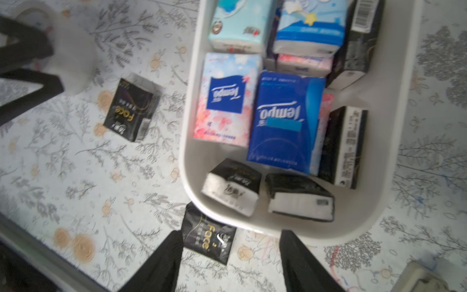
Input: Calculate the gripper-frame translation, excluding approach, that aligns the gripper with the white storage box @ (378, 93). [centimetres] Return JSON. Positive means right and up.
Output: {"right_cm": 11.6, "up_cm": 6.4}
Input: In the direction the fingers point, how far is the black packet @ (208, 236) ahead of the jaws? [centimetres] Return JSON.
Output: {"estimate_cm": 5.8}
Input: Is the black packet @ (208, 236) sitting left or right of the fingertips? Return JSON.
Output: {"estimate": "left"}
Input: How far away from the viewer does the white storage box sit? [centimetres] Return JSON.
Output: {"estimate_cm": 13.0}
